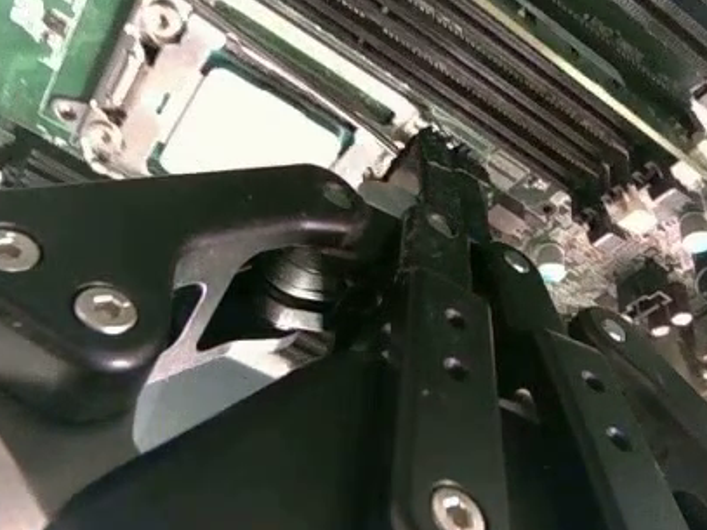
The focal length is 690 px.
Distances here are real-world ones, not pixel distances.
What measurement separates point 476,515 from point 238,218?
5.0cm

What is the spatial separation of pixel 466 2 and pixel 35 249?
0.110 metres

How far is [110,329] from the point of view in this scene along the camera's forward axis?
70 mm

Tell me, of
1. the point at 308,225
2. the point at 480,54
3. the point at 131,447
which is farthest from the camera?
the point at 480,54

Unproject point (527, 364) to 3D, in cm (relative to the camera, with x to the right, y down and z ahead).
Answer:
(2.4, 1.4, 9.7)

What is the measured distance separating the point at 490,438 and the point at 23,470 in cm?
4.6

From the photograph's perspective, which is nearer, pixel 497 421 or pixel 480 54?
pixel 497 421

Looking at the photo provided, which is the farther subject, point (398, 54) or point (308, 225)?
point (398, 54)

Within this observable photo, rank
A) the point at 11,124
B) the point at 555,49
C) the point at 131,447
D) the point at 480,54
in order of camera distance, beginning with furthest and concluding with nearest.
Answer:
the point at 11,124
the point at 480,54
the point at 555,49
the point at 131,447

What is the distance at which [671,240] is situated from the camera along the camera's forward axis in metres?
0.194

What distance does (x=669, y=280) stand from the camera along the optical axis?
20.5 centimetres

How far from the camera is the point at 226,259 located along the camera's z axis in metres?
0.095

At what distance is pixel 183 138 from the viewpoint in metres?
0.188

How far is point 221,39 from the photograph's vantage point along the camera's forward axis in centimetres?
16.3

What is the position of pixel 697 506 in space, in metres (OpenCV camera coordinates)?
(0.046, 0.032, 0.092)

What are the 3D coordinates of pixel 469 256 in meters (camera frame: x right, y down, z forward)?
(0.021, -0.002, 0.122)

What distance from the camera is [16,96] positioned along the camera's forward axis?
0.648ft

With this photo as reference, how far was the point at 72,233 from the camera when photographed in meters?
0.078

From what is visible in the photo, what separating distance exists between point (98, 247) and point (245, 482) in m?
0.031

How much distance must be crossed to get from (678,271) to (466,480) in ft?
0.527

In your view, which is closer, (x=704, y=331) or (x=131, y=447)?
(x=131, y=447)

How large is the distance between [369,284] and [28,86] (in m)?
0.133

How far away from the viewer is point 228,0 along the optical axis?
161 millimetres
